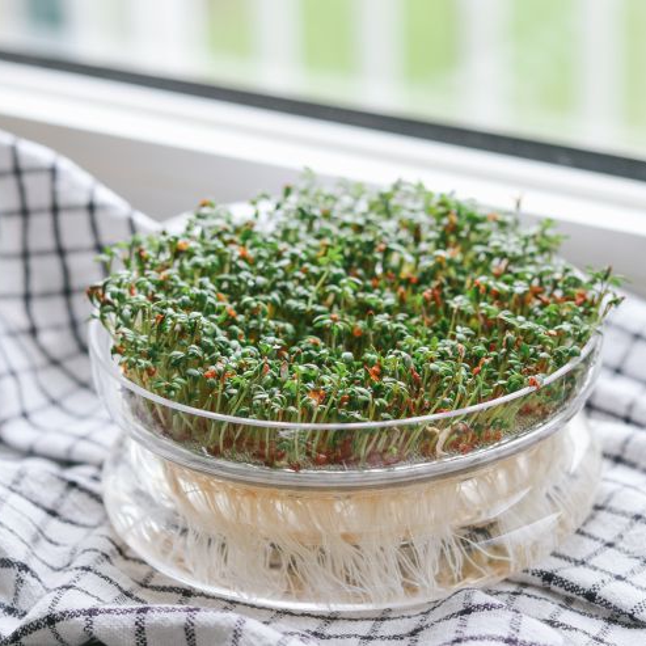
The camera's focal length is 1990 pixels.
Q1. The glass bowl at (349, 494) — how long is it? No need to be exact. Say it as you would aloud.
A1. fourteen centimetres

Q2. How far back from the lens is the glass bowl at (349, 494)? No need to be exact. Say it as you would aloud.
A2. fifty-five centimetres

